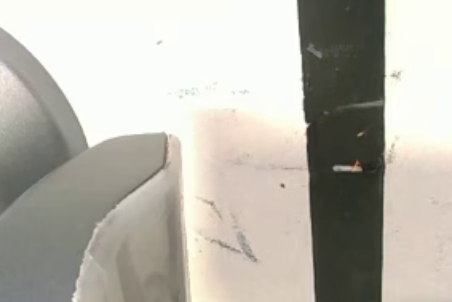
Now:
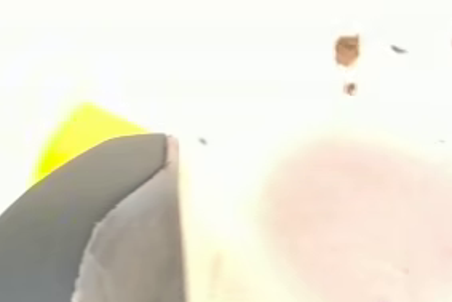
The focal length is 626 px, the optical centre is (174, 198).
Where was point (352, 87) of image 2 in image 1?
out of view
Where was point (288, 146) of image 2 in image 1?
out of view
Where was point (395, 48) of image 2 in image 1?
out of view
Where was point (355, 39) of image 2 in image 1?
out of view
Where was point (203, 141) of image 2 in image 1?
out of view
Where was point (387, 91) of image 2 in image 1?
out of view
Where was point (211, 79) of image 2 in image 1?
out of view
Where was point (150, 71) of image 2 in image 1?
out of view
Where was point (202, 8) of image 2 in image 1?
out of view
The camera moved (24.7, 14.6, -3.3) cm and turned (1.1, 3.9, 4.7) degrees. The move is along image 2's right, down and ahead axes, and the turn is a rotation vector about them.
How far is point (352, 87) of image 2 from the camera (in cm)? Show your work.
Match in image 1: out of view, so can't triangulate
Depth ≈ 22.8 cm
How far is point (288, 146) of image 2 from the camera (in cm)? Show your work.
Match in image 1: out of view, so can't triangulate
Depth ≈ 24.4 cm
